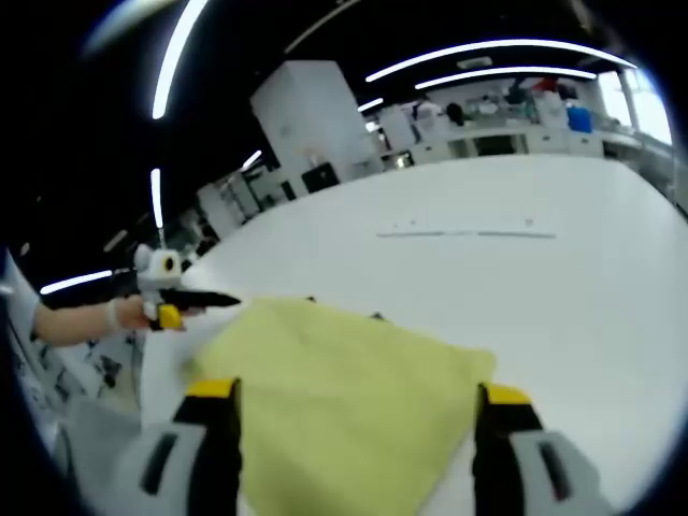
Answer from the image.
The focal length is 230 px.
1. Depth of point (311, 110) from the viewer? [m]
roughly 2.12m
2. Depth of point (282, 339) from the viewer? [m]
roughly 0.24m
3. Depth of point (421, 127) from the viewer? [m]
roughly 1.74m
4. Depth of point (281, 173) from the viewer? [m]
roughly 3.01m
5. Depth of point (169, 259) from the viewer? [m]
roughly 0.28m
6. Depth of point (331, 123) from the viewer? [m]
roughly 2.33m
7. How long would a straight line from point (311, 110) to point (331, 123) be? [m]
roughly 0.32m
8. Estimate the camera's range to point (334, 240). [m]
roughly 0.47m
